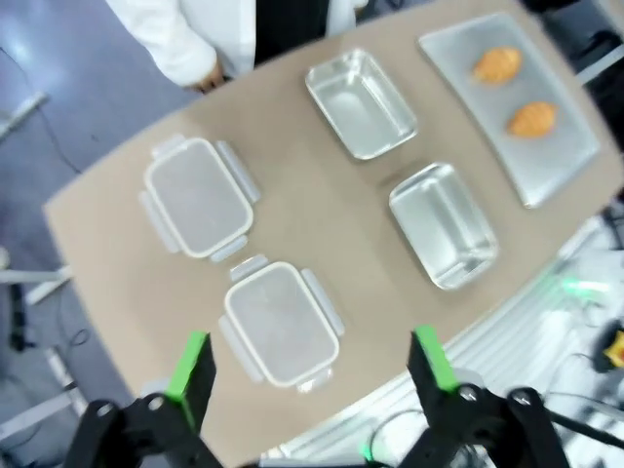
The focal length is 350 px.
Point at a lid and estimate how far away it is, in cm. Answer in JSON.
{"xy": [205, 209], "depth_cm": 55.8}
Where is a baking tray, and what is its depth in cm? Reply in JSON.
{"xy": [540, 165], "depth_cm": 61.3}
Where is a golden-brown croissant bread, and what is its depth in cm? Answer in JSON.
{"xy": [499, 63], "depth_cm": 58.4}
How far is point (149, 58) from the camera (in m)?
1.478
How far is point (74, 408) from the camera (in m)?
1.270
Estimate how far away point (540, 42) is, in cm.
65.0
